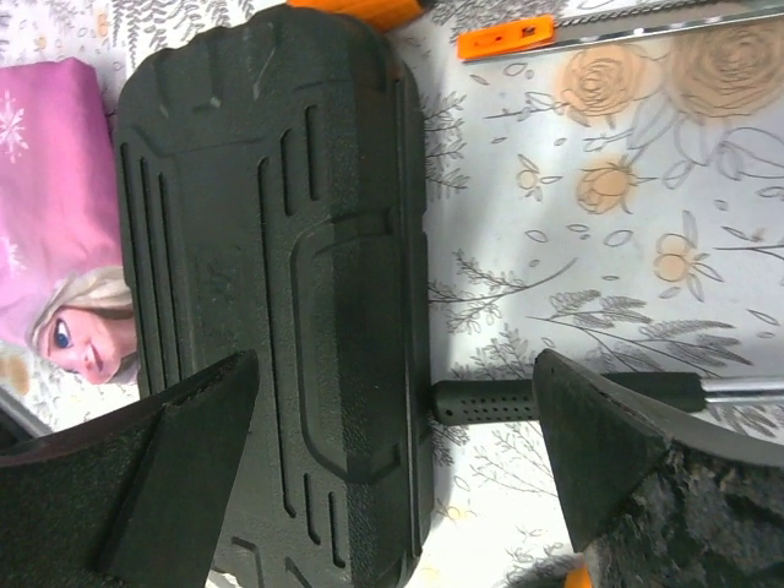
### In standard image coordinates, is the x value of the black tool case at x=271, y=150 less than half the image width?
yes

### If the black tool case at x=271, y=150 were knocked straight sideways toward the closer of the photo's left and right edges, which edge would it head for, left or right?
left

